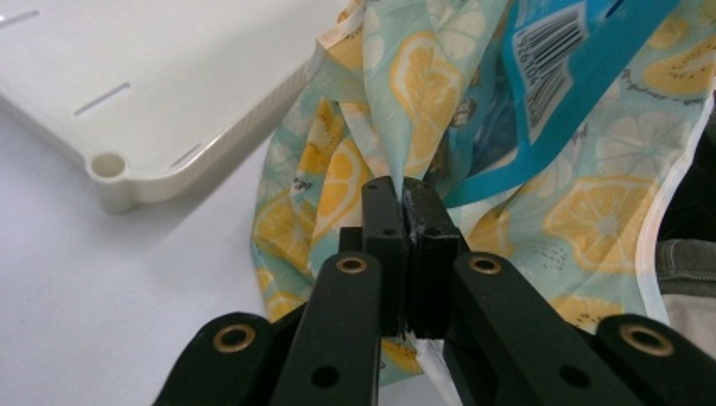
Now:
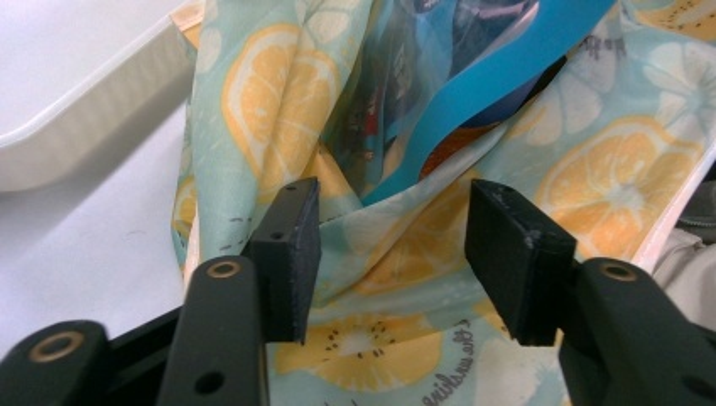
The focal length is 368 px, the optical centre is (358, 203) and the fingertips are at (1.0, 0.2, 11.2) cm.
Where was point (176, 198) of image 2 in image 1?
[256, 218]
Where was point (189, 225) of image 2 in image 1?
[266, 240]
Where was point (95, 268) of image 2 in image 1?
[198, 264]
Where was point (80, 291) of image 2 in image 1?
[188, 280]
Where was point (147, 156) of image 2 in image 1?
[234, 184]
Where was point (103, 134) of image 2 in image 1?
[209, 165]
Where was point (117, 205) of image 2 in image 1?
[213, 218]
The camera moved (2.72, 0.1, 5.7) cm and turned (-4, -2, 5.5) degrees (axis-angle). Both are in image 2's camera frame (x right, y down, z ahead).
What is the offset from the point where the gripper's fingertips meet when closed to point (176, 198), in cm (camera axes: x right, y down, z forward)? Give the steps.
Match in image 1: (256, 218)
Lens distortion: small
Corrected for the turn = (256, 218) rotated by (4, 2, -5.5) degrees = (270, 201)
Disparity in x = 270 − 176 = 94 px
Pixels from centre = 270 − 358 = -88 px
Depth = (focal length × move right − pixels from centre × move ahead) ÷ disparity = (368 × 2.72 − (-88) × 5.7) ÷ 94 = (1000.96 − (-501.6)) ÷ 94 = 1502.56 ÷ 94 = 16.0 cm
Right of the camera = (x − centre x) × depth ÷ focal length = (176 − 358) × 16.0 ÷ 368 = -7.9 cm
Down from the camera = (y − centre y) × depth ÷ focal length = (198 − 203) × 16.0 ÷ 368 = -0.2 cm
Offset = (right, down, depth) − fingertips = (-7.9, -0.2, 16.0) − (1.0, 0.2, 11.2) = (-8.9, -0.4, 4.8) cm
Would the fingertips close on that exact spot? no
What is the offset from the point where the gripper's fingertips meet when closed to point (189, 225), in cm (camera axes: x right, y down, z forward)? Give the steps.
Match in image 1: (266, 240)
Lens distortion: small
Corrected for the turn = (266, 240) rotated by (4, 2, -5.5) degrees = (283, 222)
Disparity in x = 283 − 189 = 94 px
Pixels from centre = 283 − 358 = -75 px
Depth = (focal length × move right − pixels from centre × move ahead) ÷ disparity = (368 × 2.72 − (-75) × 5.7) ÷ 94 = (1000.96 − (-427.5)) ÷ 94 = 1428.46 ÷ 94 = 15.2 cm
Right of the camera = (x − centre x) × depth ÷ focal length = (189 − 358) × 15.2 ÷ 368 = -7.0 cm
Down from the camera = (y − centre y) × depth ÷ focal length = (225 − 203) × 15.2 ÷ 368 = 0.9 cm
Offset = (right, down, depth) − fingertips = (-7.0, 0.9, 15.2) − (1.0, 0.2, 11.2) = (-8.0, 0.7, 4.0) cm
Would the fingertips close on that exact spot? no
